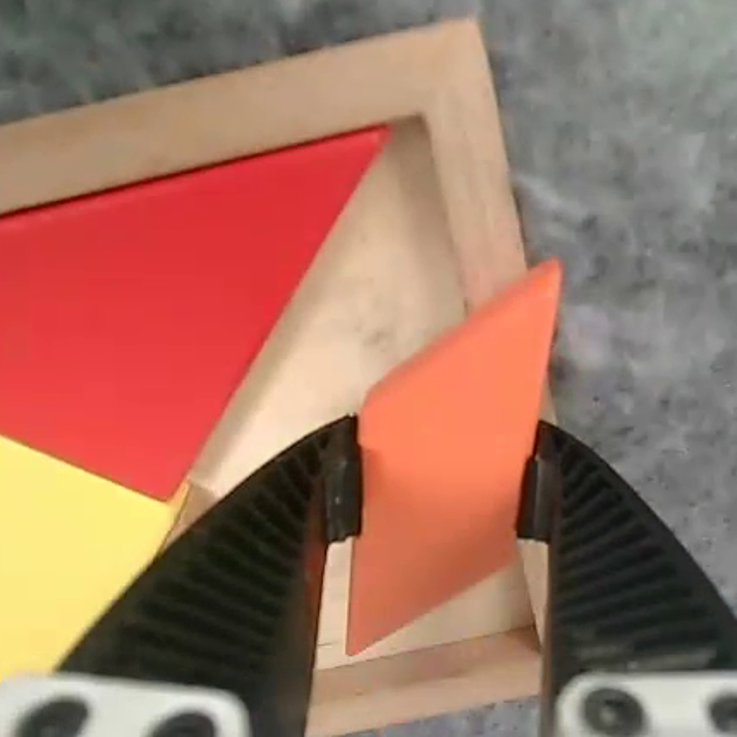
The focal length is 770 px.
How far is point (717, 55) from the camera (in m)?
0.114
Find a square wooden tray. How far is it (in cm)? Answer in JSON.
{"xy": [425, 243], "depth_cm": 12.3}
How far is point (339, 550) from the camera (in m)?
0.143
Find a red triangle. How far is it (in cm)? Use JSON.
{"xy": [91, 328], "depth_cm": 11.3}
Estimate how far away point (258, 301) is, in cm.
11.4
